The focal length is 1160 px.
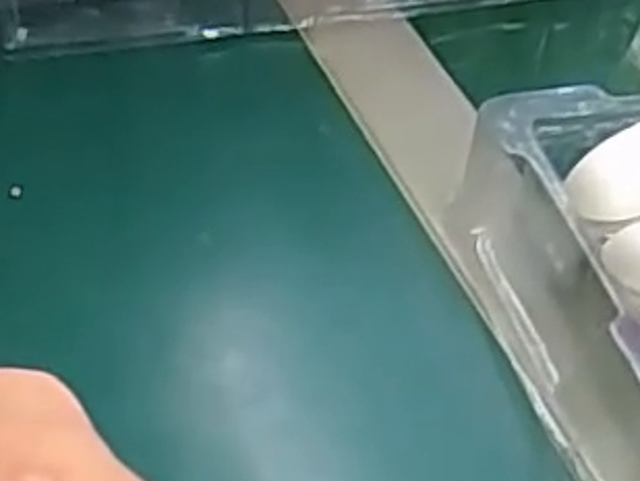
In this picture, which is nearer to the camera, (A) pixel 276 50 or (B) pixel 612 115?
(B) pixel 612 115

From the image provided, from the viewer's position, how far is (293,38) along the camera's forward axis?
0.403 metres

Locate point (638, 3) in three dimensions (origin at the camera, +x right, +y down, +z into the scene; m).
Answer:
(0.126, -0.093, 0.454)

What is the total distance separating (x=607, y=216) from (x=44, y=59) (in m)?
0.194

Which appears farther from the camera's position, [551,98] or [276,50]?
[276,50]

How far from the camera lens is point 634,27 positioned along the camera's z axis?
1.494 ft

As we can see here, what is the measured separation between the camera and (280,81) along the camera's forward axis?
0.383 meters

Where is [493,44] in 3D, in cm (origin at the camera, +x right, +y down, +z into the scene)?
(6.8, -7.6, 44.9)

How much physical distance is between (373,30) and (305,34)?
0.026 metres

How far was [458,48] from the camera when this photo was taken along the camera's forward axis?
0.447 meters

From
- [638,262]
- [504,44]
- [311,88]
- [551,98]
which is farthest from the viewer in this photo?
[504,44]

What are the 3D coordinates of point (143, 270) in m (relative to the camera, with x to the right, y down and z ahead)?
(-0.064, 0.011, 0.426)

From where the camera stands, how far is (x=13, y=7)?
0.404m

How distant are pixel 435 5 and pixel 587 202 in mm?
145

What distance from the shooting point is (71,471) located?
0.163 metres

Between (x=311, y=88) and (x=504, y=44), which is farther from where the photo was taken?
(x=504, y=44)

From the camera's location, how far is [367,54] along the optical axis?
42.9cm

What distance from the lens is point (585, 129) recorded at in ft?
1.108

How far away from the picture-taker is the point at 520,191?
35.0 centimetres

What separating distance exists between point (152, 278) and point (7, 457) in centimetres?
26.7

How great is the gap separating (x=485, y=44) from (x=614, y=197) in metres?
0.149

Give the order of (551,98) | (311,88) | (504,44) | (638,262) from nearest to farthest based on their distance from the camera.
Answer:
1. (638,262)
2. (551,98)
3. (311,88)
4. (504,44)

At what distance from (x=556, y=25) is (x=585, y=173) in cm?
15.1
